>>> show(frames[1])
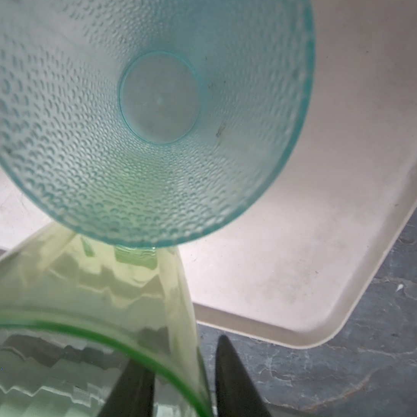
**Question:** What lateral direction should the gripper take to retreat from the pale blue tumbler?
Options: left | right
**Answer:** right

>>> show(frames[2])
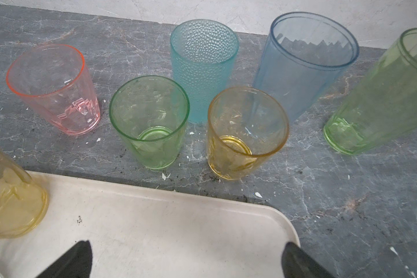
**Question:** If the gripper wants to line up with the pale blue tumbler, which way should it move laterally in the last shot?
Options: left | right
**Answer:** right

